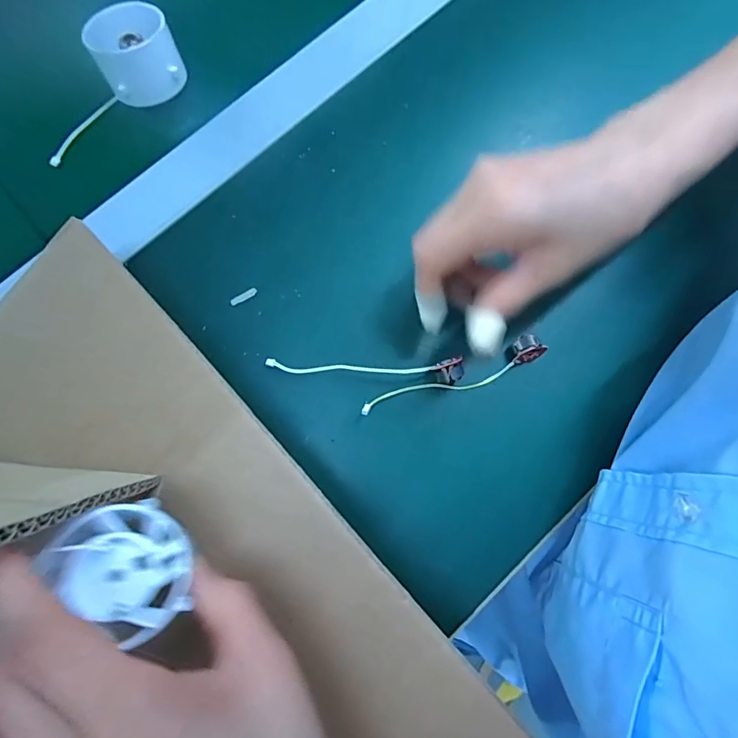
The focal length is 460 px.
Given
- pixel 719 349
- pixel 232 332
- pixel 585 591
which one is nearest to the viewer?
pixel 719 349

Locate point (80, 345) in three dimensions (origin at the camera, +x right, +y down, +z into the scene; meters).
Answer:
(-0.148, -0.012, 0.235)

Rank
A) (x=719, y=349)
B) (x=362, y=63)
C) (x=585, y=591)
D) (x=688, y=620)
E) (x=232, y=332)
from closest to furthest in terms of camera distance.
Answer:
1. (x=688, y=620)
2. (x=719, y=349)
3. (x=585, y=591)
4. (x=232, y=332)
5. (x=362, y=63)

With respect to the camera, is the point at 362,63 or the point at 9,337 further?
the point at 362,63

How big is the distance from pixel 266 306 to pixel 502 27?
281 mm

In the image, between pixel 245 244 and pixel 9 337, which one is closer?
pixel 9 337

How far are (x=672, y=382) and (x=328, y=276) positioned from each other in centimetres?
19.6

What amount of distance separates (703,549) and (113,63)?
1.284ft

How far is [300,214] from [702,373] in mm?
236

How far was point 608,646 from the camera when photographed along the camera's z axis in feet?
0.625

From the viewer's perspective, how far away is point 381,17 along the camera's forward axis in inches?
12.51

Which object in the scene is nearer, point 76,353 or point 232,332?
point 76,353

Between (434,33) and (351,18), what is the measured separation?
0.060 m

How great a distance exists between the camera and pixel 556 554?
0.918ft

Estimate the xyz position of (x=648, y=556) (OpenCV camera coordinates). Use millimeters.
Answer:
(116, 78, 191)

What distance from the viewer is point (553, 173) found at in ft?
0.641

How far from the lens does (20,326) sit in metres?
0.235

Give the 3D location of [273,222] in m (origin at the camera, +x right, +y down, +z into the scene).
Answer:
(-0.061, -0.094, 0.294)

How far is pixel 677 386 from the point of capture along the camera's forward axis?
213mm

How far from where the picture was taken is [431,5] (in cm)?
32.1

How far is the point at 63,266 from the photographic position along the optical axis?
233mm

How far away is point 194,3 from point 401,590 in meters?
0.624

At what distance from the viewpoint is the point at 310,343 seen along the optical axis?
278 mm
